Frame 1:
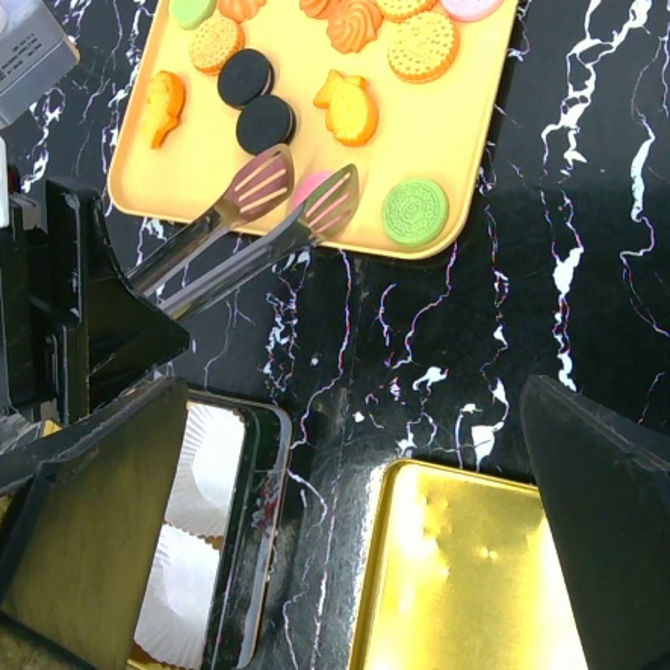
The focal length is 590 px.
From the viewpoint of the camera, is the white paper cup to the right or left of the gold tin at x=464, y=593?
left
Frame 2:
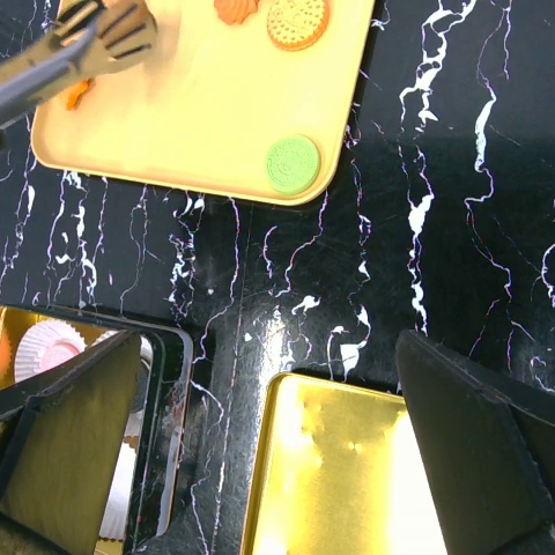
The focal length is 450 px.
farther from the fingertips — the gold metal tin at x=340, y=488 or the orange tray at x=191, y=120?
the orange tray
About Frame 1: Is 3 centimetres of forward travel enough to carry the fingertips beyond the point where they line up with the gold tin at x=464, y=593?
yes
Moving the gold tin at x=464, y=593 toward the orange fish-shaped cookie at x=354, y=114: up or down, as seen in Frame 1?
up
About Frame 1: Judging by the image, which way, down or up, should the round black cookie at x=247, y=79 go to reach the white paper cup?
down
